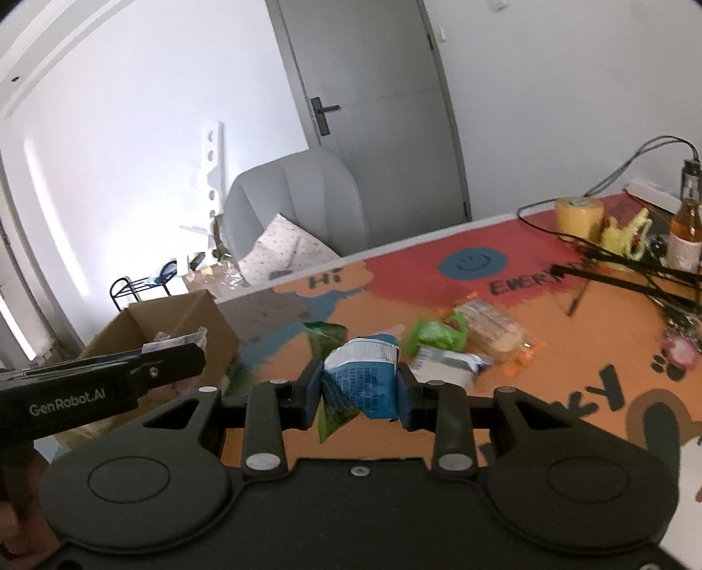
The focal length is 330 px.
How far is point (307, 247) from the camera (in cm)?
104.7
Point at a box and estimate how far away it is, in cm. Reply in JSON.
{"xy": [186, 319], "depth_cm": 28.4}
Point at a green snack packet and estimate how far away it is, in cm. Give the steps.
Pixel: (325, 337)
Edge pixels: (308, 343), (347, 333)
Size in pixels = √((347 - 308)² + (343 - 333)²) = 40 px
True size ≈ 4.0 cm
Depth = focal length · true size / size in pixels = 330 · 4.0 / 40 = 33.0 cm
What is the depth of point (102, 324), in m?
2.15
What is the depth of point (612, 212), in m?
0.45
